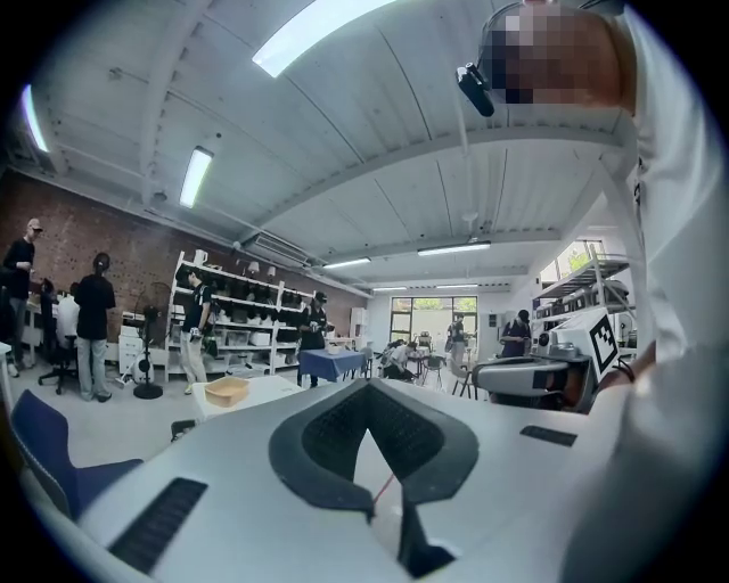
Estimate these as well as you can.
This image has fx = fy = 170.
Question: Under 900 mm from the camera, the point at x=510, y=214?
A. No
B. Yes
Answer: A.

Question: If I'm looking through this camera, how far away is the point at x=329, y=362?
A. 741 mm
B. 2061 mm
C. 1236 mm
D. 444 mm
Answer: B.

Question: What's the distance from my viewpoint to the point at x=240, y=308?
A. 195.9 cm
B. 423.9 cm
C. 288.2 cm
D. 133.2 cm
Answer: C.

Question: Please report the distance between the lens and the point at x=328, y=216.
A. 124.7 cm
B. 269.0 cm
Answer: B.

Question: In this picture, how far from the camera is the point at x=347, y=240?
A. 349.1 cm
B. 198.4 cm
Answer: A.

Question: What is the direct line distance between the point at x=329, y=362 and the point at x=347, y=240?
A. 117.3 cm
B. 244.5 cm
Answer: B.

